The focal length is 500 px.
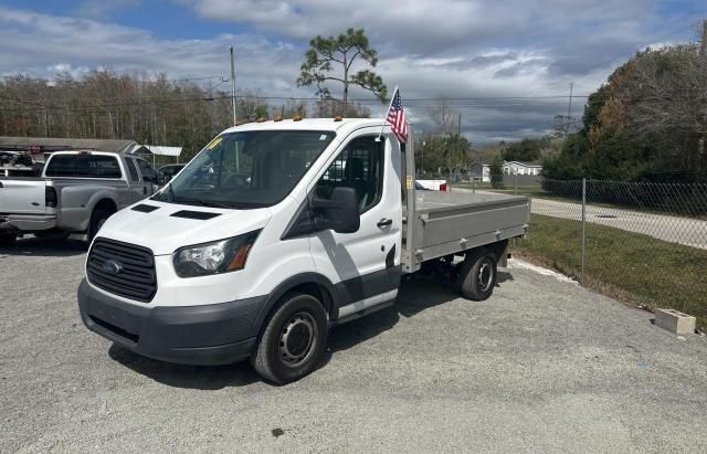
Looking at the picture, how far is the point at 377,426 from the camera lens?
3.51 meters

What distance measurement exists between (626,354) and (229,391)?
391cm

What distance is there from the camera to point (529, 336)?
17.9 feet

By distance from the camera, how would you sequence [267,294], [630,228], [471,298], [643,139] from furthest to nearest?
[643,139] → [630,228] → [471,298] → [267,294]

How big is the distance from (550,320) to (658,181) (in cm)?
2406

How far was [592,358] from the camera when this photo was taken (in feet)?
16.0

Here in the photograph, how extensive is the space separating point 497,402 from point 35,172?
1182 centimetres

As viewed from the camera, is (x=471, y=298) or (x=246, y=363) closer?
(x=246, y=363)

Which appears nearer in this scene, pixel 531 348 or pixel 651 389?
pixel 651 389

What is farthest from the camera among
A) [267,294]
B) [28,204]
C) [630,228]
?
[630,228]

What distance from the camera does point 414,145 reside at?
537cm

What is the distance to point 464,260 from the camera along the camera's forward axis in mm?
6695

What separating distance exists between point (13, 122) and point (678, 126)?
71.4 meters

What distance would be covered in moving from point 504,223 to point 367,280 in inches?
121

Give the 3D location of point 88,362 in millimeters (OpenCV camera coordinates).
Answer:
(-2346, 1205, 4434)

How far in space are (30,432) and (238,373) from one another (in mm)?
1509

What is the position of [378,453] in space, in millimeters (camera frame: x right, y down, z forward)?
(159, 1453, 3207)

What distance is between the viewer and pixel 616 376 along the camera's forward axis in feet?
14.8

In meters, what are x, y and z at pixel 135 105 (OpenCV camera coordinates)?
(-27.53, -15.34, 63.09)

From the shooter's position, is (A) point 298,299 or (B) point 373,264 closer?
(A) point 298,299

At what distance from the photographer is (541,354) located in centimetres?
495

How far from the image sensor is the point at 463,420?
3.63 m

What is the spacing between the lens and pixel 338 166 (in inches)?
177
